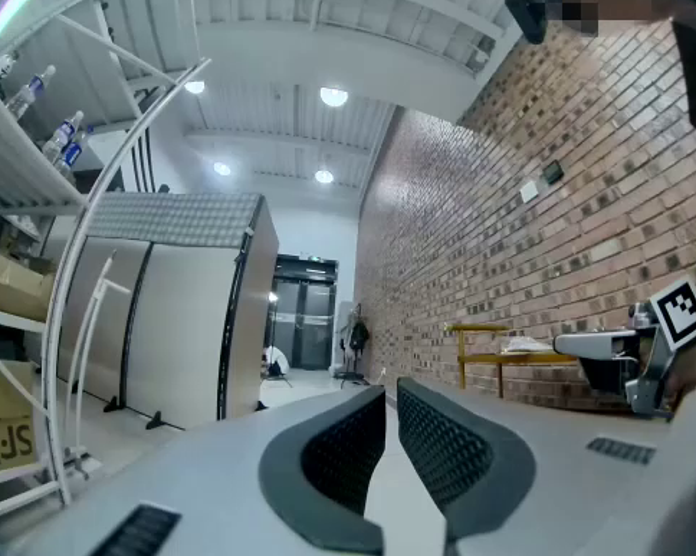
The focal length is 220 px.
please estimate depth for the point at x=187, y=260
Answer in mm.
1497
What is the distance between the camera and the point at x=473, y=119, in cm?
124.2
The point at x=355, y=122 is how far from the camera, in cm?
476.9
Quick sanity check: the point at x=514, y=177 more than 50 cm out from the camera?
Yes
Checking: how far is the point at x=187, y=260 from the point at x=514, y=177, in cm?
219.8
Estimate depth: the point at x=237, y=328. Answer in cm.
148.1
